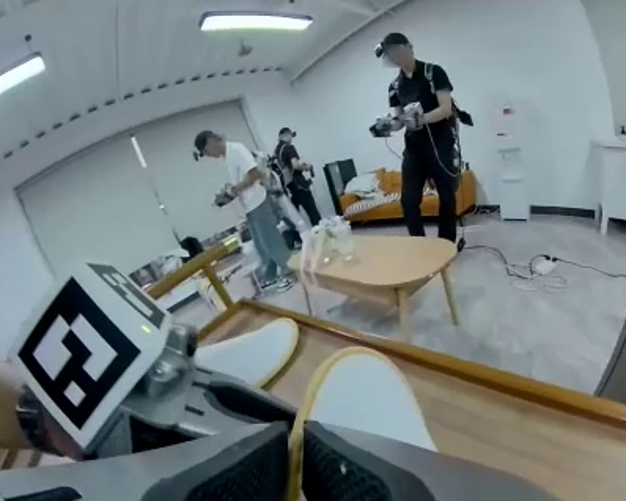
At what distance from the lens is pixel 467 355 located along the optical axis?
911mm

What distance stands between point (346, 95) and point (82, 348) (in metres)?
4.136

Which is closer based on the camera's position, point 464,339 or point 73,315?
point 73,315

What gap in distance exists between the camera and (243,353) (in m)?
0.265

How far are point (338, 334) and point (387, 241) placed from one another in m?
1.048

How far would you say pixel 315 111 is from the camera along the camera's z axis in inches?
155.33

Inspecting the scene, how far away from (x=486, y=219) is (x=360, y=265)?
2.160m

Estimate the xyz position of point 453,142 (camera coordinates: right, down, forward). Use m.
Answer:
(0.980, -0.796, 1.575)

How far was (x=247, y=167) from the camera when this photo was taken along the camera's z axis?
1904 millimetres

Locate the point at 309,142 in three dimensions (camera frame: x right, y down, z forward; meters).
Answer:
(-0.052, -1.886, 4.171)

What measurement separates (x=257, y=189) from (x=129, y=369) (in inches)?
80.80

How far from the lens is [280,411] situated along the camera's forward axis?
0.510 ft

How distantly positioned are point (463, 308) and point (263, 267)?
1.897m

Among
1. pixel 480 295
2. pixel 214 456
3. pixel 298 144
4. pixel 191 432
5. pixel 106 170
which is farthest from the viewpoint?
pixel 298 144

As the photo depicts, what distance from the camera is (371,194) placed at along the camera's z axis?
134.47 inches

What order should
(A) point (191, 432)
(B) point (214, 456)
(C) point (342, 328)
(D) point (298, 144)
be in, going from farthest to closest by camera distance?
1. (D) point (298, 144)
2. (C) point (342, 328)
3. (A) point (191, 432)
4. (B) point (214, 456)

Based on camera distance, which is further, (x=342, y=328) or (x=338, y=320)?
(x=338, y=320)

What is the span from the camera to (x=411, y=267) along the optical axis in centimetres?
90.5

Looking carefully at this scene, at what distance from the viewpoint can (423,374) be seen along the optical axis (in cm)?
18.8

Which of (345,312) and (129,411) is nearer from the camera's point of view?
(129,411)

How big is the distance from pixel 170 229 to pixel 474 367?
3.704 metres

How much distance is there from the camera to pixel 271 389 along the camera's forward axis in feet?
0.789

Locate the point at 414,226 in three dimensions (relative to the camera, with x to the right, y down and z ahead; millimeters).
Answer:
(766, -204, 1793)
